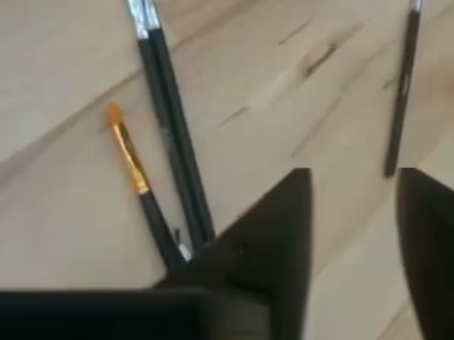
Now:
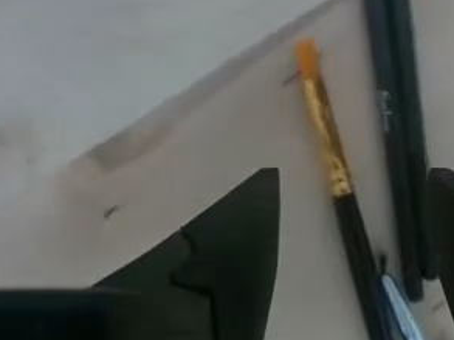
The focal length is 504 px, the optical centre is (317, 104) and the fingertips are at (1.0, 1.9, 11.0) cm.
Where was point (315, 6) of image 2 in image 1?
[115, 84]
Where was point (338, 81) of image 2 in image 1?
[135, 126]
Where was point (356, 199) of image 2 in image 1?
[153, 194]
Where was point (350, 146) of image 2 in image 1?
[147, 163]
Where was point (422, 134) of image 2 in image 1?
[192, 152]
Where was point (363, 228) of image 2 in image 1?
[160, 213]
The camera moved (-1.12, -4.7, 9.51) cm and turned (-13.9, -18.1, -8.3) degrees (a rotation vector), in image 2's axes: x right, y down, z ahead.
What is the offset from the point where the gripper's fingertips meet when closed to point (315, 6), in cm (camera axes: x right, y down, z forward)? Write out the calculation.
Match in image 1: (115, 84)
Lens distortion: small
With the camera's turn undone = (115, 84) rotated by (13.9, 18.1, 8.3) degrees = (293, -54)
Disparity in y = -54 - 6 = -60 px
Pixels from centre = -54 - 104 = -158 px
Depth = (focal length · move down - pixels from centre · move ahead) / disparity = (504 · (-4.7) - (-158) · 9.51) / (-60) = (-2368.8 - (-1502.58)) / (-60) = -866.22 / (-60) = 14.4 cm
Right of the camera = (x - centre x) · depth / focal length = (315 - 317) · 14.4 / 504 = -0.1 cm
Down from the camera = (y - centre y) · depth / focal length = (6 - 104) · 14.4 / 504 = -2.8 cm
Offset = (right, down, depth) - fingertips = (-0.1, -2.8, 14.4) - (1.0, 1.9, 11.0) = (-1.1, -4.7, 3.4) cm
Would the fingertips close on that exact spot? no
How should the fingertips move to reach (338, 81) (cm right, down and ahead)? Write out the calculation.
Match in image 1: (135, 126)
Lens distortion: small
With the camera's turn undone = (135, 126) rotated by (13.9, 18.1, 8.3) degrees = (307, -10)
Disparity in y = -10 - 81 = -91 px
Pixels from centre = -10 - 104 = -114 px
Depth = (focal length · move down - pixels from centre · move ahead) / disparity = (504 · (-4.7) - (-114) · 9.51) / (-91) = (-2368.8 - (-1084.14)) / (-91) = -1284.66 / (-91) = 14.1 cm
Right of the camera = (x - centre x) · depth / focal length = (338 - 317) · 14.1 / 504 = 0.6 cm
Down from the camera = (y - centre y) · depth / focal length = (81 - 104) · 14.1 / 504 = -0.6 cm
Offset = (right, down, depth) - fingertips = (0.6, -0.6, 14.1) - (1.0, 1.9, 11.0) = (-0.4, -2.5, 3.1) cm
Would the fingertips close on that exact spot? no
